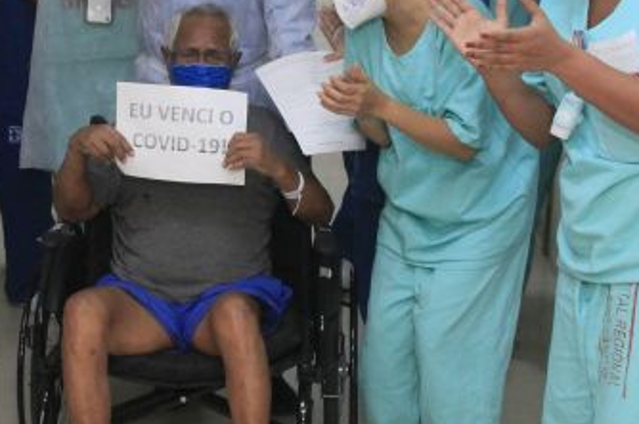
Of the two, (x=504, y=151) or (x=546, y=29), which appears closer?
(x=546, y=29)

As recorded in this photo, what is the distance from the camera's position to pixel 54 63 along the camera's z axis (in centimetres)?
351

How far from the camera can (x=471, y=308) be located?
8.68 ft

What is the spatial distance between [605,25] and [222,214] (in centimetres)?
98

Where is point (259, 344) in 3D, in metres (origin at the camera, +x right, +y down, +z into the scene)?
(-0.12, 0.26, 2.50)

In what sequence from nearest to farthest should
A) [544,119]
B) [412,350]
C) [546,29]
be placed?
[546,29]
[544,119]
[412,350]

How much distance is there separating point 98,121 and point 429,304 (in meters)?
0.78

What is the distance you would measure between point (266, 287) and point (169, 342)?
24 centimetres

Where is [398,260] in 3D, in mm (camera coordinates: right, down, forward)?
(164, 102, 2699)

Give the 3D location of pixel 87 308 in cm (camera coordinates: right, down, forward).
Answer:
(-47, 19, 250)

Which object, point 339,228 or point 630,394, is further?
point 339,228

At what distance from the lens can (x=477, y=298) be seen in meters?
2.64

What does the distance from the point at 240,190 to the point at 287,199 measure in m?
0.11

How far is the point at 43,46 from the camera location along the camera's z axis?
351 cm

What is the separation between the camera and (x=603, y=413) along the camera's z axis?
2.10 m

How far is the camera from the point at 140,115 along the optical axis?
2.55m

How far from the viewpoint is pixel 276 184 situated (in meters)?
2.64

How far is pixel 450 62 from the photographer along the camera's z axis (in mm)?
2549

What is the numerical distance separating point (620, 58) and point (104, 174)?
3.72ft

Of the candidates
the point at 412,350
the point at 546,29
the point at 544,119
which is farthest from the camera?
the point at 412,350

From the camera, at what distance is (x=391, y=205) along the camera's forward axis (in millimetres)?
2711

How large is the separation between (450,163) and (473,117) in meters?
0.12

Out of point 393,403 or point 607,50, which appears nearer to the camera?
point 607,50
